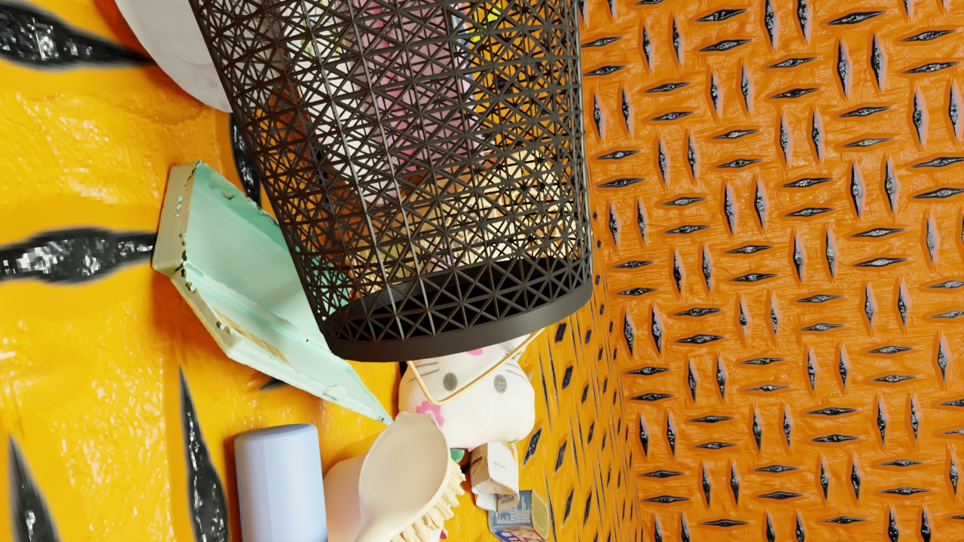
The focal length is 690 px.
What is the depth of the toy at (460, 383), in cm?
66.6
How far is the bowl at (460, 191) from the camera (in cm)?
74.8
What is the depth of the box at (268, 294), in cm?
43.4
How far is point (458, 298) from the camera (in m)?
0.521
